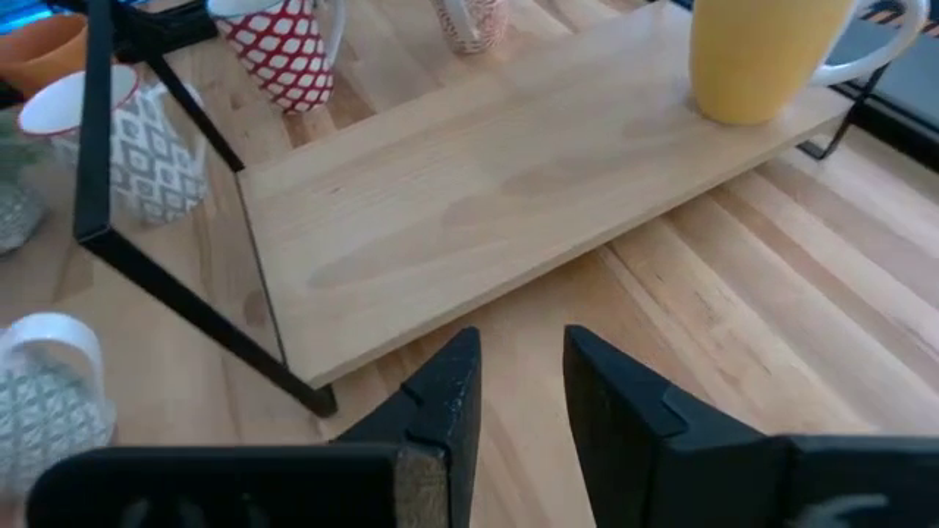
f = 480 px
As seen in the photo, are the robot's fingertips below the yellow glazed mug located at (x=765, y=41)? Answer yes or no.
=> yes
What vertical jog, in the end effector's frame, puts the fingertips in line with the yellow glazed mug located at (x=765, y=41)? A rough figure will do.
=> 80 millimeters up
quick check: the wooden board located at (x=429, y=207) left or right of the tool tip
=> left
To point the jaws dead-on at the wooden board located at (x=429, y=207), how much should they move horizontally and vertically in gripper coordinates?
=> 43 millimeters to the left, 20 millimeters down
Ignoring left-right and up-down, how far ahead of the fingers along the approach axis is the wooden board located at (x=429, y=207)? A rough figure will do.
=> 215 millimeters
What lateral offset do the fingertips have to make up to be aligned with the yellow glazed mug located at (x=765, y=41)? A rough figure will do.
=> 150 millimeters to the right
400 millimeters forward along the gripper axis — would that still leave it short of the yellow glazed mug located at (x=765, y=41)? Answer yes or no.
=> no
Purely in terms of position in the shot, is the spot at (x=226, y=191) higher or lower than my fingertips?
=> higher
